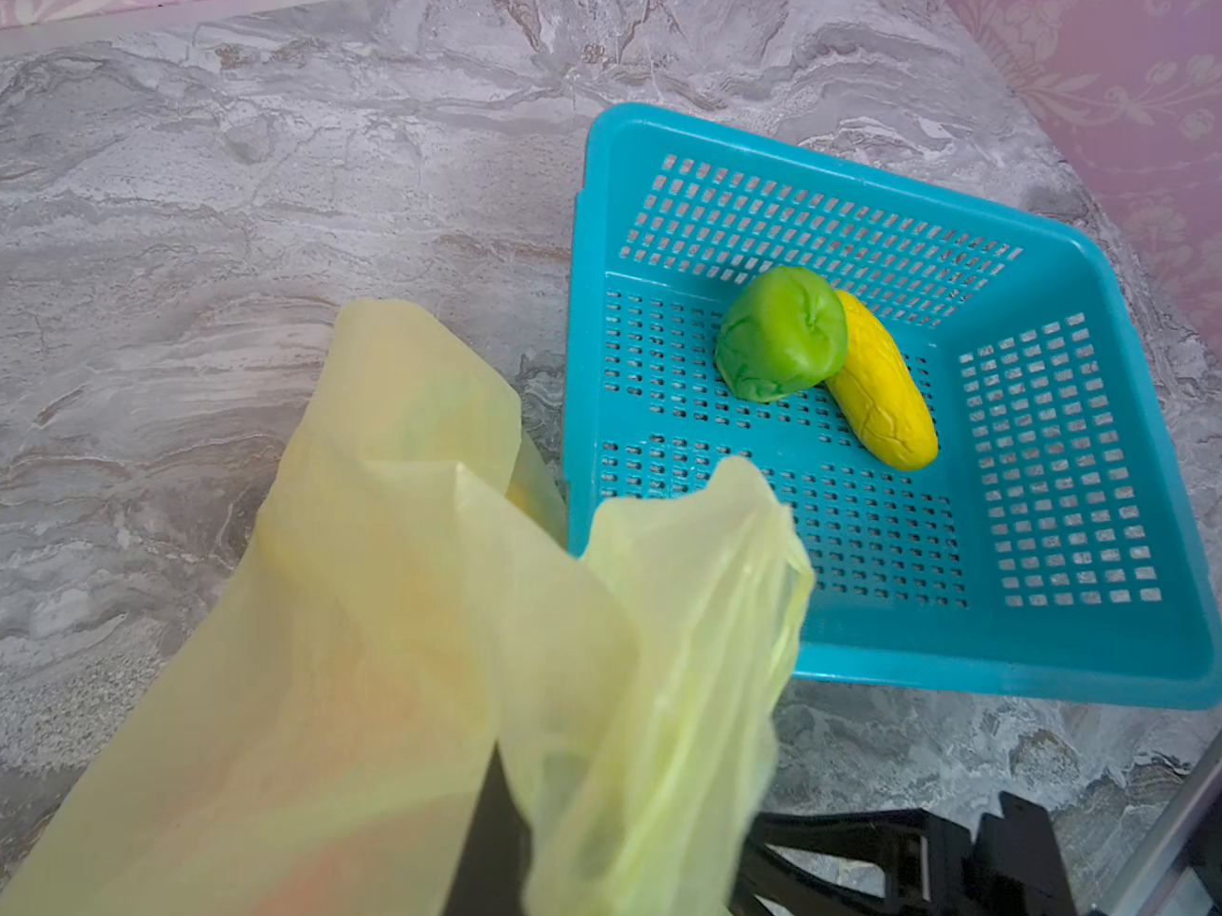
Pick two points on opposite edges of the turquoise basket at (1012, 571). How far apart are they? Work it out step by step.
Real size: about 26.1 cm
Edges: (883, 683), (923, 184)
Size in the image = sqrt((923 - 883)^2 + (683 - 184)^2) = 501 px
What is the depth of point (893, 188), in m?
0.367
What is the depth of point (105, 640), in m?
0.289
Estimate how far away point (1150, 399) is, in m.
0.363
